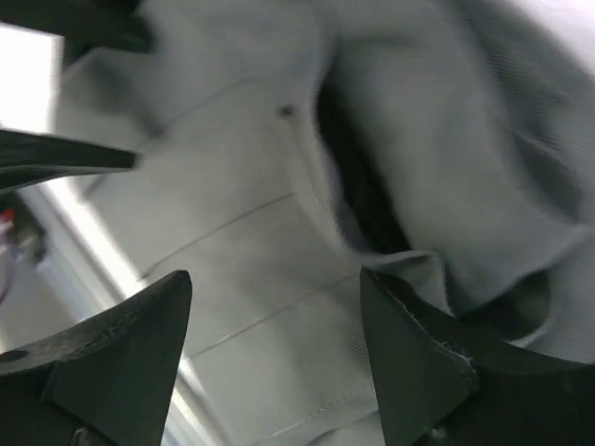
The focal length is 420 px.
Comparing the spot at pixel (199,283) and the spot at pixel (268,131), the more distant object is the spot at pixel (199,283).
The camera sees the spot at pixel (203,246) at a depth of 6.9 inches.
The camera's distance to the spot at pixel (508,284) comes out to 4.6 inches.
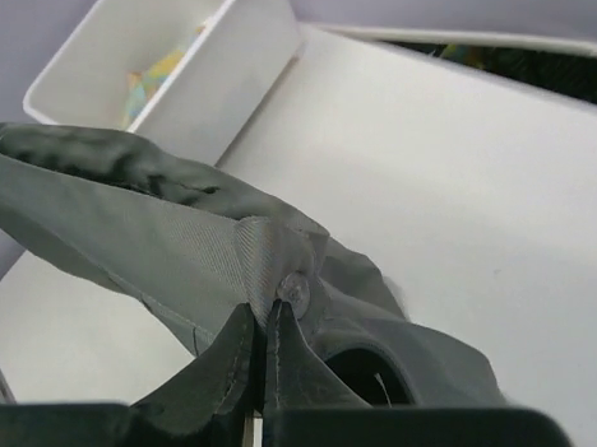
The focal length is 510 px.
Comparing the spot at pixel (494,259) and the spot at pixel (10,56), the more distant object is the spot at pixel (10,56).
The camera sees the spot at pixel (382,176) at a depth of 23.0 inches.
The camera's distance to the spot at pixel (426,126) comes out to 23.2 inches.
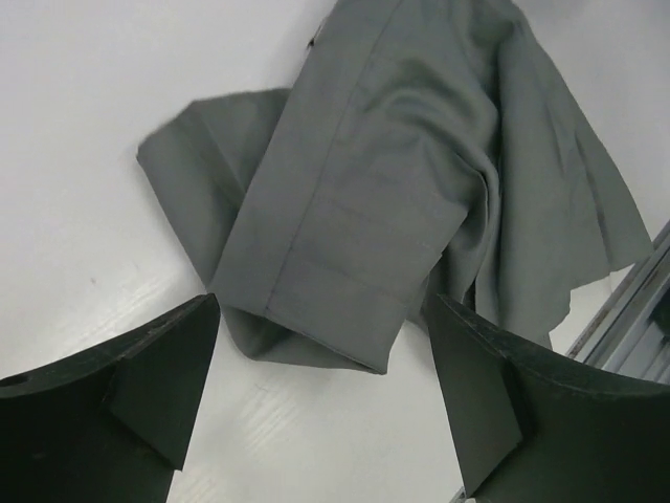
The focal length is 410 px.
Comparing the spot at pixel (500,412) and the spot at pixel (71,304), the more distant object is the spot at pixel (71,304).
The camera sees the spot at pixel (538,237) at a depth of 12.1 inches.
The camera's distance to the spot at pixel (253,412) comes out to 11.3 inches.
